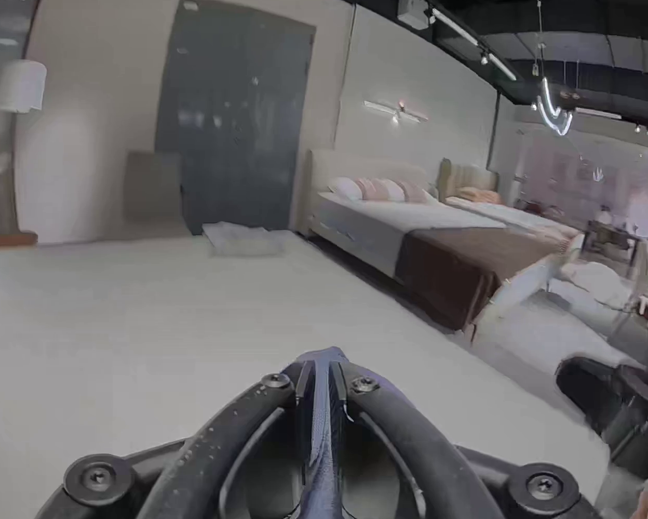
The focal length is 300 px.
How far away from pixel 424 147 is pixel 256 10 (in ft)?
9.50

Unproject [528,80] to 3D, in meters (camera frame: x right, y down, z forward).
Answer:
(3.332, -2.859, 3.435)

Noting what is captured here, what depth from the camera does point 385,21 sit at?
2.83 metres

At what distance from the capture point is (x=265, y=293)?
33.30 inches

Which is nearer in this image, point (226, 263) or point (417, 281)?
point (226, 263)

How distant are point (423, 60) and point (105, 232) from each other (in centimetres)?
438.2

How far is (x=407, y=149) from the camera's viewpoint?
3755mm

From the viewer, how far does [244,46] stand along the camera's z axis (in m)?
2.25

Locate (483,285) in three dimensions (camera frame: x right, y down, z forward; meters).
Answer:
(0.898, 0.156, 1.509)

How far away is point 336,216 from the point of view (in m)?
2.68

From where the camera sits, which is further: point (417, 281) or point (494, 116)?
point (494, 116)

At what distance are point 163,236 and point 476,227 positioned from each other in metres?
2.46

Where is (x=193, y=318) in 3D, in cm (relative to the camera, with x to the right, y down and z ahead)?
(-31.5, 14.6, 66.6)

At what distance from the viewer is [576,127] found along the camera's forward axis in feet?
14.56

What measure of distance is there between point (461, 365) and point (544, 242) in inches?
97.21

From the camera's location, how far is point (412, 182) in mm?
3656

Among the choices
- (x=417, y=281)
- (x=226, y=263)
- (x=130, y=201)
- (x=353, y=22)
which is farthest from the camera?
(x=353, y=22)

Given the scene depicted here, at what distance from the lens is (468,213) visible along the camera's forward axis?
124.93 inches

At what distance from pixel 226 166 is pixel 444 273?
2.16 meters

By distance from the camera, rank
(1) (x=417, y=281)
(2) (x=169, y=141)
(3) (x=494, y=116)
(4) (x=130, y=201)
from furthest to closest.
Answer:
(3) (x=494, y=116) → (2) (x=169, y=141) → (1) (x=417, y=281) → (4) (x=130, y=201)

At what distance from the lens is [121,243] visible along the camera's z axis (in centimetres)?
100.2

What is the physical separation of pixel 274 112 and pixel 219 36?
95.6 cm
